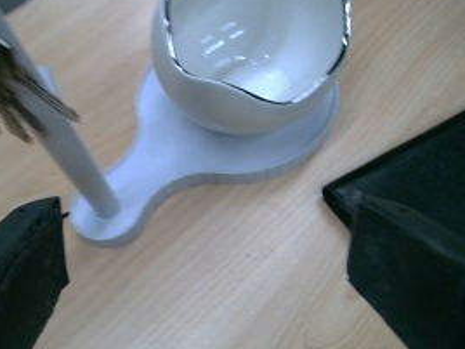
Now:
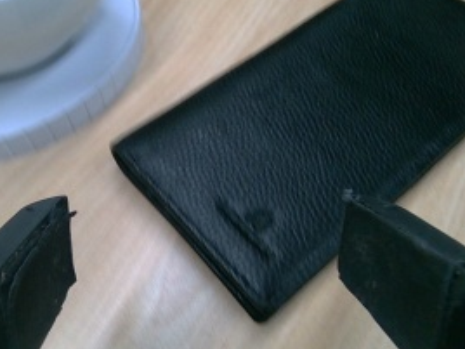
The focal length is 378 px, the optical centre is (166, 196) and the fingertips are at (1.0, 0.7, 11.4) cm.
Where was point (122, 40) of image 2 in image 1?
[325, 114]
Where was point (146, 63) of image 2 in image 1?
[338, 125]
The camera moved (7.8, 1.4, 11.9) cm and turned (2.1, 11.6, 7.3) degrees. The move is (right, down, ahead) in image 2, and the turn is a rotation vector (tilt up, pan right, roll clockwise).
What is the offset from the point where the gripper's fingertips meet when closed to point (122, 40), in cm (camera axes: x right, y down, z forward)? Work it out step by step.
Match in image 1: (325, 114)
Lens distortion: small
Without the rotation = (325, 114) rotated by (-2.1, -11.6, -7.3) degrees = (230, 119)
Disparity in x = 230 − 122 = 108 px
Pixels from centre = 230 − 166 = 64 px
Depth = (focal length × move right − pixels from centre × move ahead) ÷ disparity = (378 × 7.8 − 64 × 11.9) ÷ 108 = (2948.4 − 761.6) ÷ 108 = 2186.8 ÷ 108 = 20.2 cm
Right of the camera = (x − centre x) × depth ÷ focal length = (122 − 166) × 20.2 ÷ 378 = -2.4 cm
Down from the camera = (y − centre y) × depth ÷ focal length = (40 − 196) × 20.2 ÷ 378 = -8.3 cm
Offset = (right, down, depth) − fingertips = (-2.4, -8.3, 20.2) − (1.0, 0.7, 11.4) = (-3.4, -9.0, 8.8) cm
Between the fingers? no
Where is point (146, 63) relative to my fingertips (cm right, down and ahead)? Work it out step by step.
Match in image 1: (338, 125)
Lens distortion: small
Without the rotation = (338, 125) rotated by (-2.1, -11.6, -7.3) degrees = (243, 128)
Disparity in x = 243 − 146 = 97 px
Pixels from centre = 243 − 166 = 77 px
Depth = (focal length × move right − pixels from centre × move ahead) ÷ disparity = (378 × 7.8 − 77 × 11.9) ÷ 97 = (2948.4 − 916.3) ÷ 97 = 2032.1 ÷ 97 = 20.9 cm
Right of the camera = (x − centre x) × depth ÷ focal length = (146 − 166) × 20.9 ÷ 378 = -1.1 cm
Down from the camera = (y − centre y) × depth ÷ focal length = (63 − 196) × 20.9 ÷ 378 = -7.4 cm
Offset = (right, down, depth) − fingertips = (-1.1, -7.4, 20.9) − (1.0, 0.7, 11.4) = (-2.1, -8.1, 9.5) cm
Between the fingers? no
